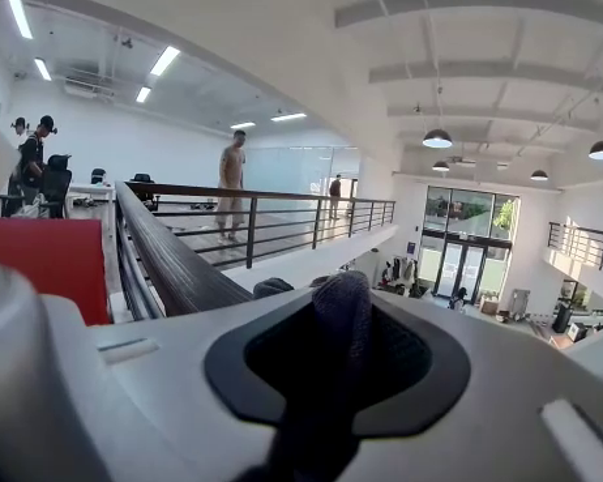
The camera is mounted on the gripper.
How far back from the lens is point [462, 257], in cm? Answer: 577.8 cm.
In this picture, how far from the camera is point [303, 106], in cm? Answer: 215.6 cm.
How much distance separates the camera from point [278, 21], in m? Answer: 1.358 m.
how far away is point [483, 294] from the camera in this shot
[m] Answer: 5.444 m.
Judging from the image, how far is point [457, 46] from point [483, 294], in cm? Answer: 775.9 cm.
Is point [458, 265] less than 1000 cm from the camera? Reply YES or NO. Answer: YES.
